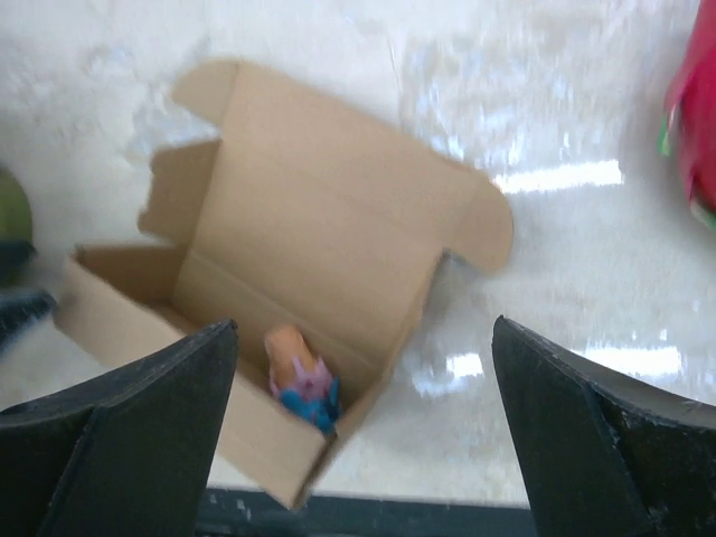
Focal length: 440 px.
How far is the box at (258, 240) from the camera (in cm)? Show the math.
Actual size ≈ 19.8 cm
Opposite edges: (154, 159), (399, 351)
Size in pixels = √((399 - 154)² + (351 - 159)²) = 311 px
Distance from the camera = focal length × actual size / size in pixels = 440 × 19.8 / 311 = 28.0 cm
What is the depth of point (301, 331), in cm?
30.6
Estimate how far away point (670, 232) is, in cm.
23.9
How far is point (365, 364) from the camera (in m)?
0.29
